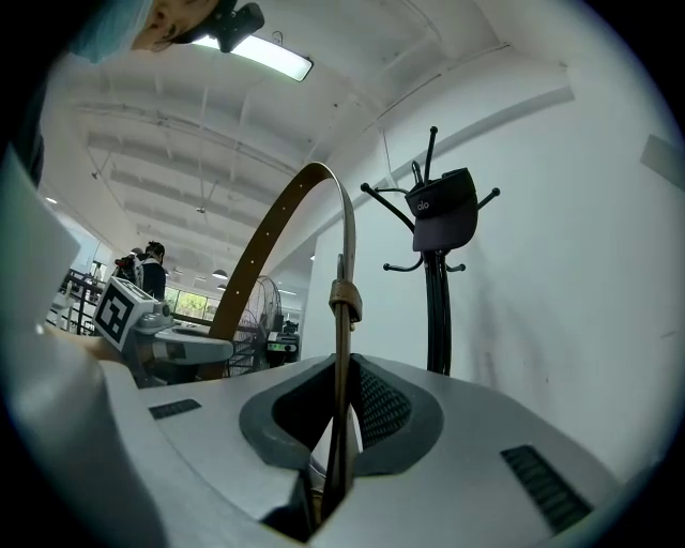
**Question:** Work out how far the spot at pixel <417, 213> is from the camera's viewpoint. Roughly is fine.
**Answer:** 301 mm

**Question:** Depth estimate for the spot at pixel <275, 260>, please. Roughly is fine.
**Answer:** 3072 mm

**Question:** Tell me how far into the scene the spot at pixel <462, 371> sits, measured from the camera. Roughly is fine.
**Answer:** 435 mm

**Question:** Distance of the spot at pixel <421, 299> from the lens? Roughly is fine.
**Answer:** 662 mm

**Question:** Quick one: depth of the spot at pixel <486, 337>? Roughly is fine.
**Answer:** 415 mm

